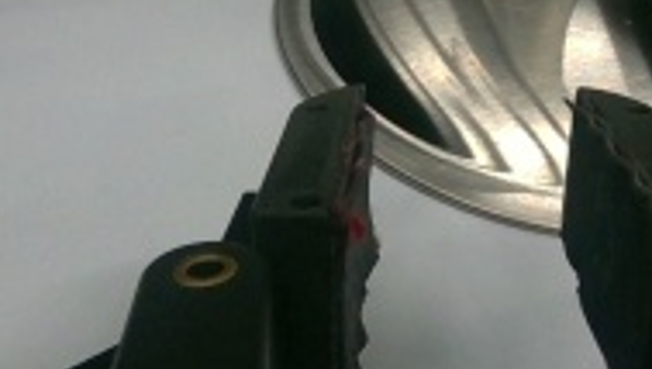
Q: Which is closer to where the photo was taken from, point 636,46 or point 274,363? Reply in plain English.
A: Comparing how far point 636,46 and point 274,363 are from the camera, the nearer is point 274,363.
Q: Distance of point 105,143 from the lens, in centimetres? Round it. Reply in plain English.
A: From where the picture was taken, point 105,143 is about 16cm away.
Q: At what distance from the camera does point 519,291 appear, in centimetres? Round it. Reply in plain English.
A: The z-distance from the camera to point 519,291 is 14cm.
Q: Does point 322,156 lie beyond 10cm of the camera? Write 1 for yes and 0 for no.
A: 0
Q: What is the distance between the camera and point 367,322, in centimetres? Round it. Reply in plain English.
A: Relative to the camera, point 367,322 sits at a depth of 13cm.
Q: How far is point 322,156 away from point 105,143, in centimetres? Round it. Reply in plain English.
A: The real-world distance between point 322,156 and point 105,143 is approximately 9cm.
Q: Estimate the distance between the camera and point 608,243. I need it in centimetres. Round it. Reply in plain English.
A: The depth at point 608,243 is 8cm.
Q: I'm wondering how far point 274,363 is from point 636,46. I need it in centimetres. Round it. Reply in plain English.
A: In the real scene, point 636,46 and point 274,363 are separated by 15cm, point to point.
